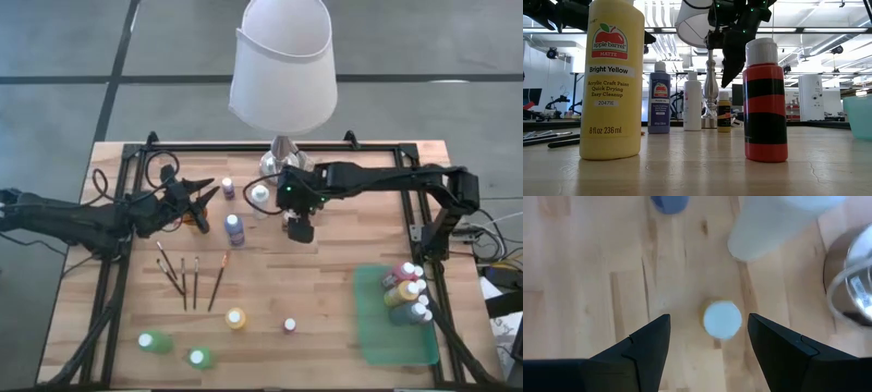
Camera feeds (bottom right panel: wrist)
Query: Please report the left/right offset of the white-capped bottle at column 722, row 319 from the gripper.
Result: Right: 0.7 cm.
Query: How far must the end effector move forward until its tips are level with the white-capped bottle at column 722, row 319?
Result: 1.4 cm.
